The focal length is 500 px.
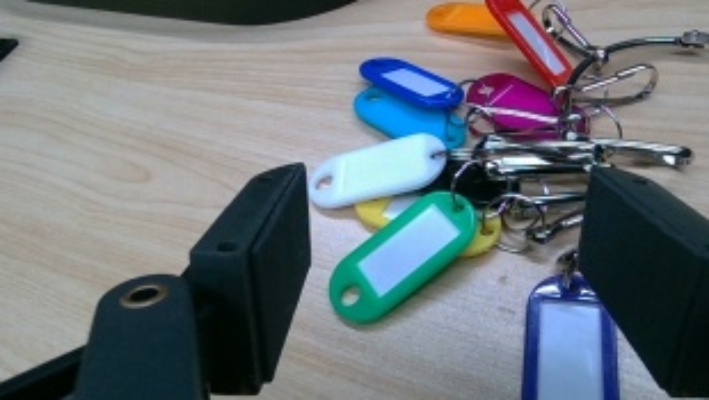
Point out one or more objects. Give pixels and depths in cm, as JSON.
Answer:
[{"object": "green tag", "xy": [401, 257], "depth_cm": 13.8}, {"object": "blue tag", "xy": [566, 364], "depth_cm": 11.4}]

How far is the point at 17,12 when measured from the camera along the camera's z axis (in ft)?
0.996

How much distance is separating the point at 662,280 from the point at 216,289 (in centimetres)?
6.4

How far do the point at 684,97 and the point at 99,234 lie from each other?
0.206m

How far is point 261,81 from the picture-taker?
8.41 inches

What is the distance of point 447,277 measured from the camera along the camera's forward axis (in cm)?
13.9

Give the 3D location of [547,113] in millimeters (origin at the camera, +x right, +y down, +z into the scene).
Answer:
(64, -29, 159)

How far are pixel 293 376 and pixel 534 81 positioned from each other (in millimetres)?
130

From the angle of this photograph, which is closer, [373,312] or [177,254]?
[373,312]

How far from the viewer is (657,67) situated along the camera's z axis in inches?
6.68

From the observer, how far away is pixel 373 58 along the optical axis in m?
0.207

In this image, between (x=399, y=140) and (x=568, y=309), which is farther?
(x=399, y=140)

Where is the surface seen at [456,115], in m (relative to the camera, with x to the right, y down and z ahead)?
(0.036, -0.030, 0.170)

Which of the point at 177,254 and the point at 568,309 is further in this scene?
the point at 177,254

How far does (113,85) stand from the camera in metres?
0.235

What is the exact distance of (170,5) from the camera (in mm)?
255

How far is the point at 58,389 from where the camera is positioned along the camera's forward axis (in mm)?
67

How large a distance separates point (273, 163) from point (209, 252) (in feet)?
0.371
